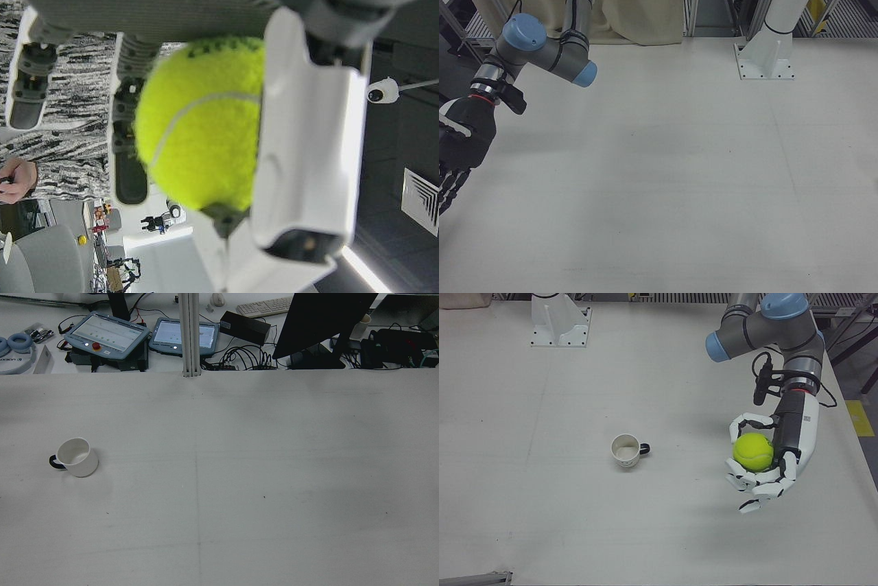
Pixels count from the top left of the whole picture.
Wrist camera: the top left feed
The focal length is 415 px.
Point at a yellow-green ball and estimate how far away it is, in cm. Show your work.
Pixel: (204, 124)
Opposite edges: (190, 207), (203, 41)
Size in pixels = √((203 - 190)² + (207 - 41)²) = 167 px
Actual size ≈ 4.3 cm
Distance from the camera = focal length × actual size / size in pixels = 415 × 4.3 / 167 = 10.7 cm
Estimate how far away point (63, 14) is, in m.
0.097
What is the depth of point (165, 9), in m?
0.094
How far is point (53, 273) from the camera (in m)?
2.234
